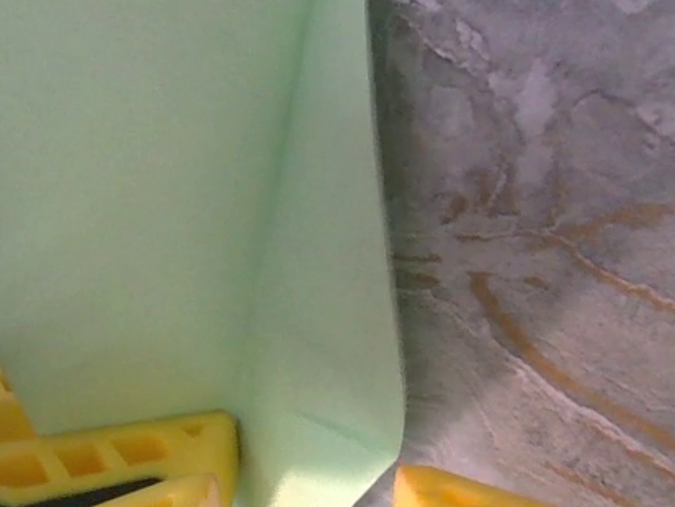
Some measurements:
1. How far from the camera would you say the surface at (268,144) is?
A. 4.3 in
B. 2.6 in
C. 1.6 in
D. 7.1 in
A.
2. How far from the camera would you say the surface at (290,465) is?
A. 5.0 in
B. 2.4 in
A.
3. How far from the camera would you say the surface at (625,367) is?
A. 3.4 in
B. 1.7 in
A.
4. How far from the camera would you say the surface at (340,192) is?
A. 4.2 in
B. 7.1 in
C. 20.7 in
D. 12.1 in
A.
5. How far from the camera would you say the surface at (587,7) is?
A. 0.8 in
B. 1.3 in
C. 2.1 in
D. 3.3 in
D.
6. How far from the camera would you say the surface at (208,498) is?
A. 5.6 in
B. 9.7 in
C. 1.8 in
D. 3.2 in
D.
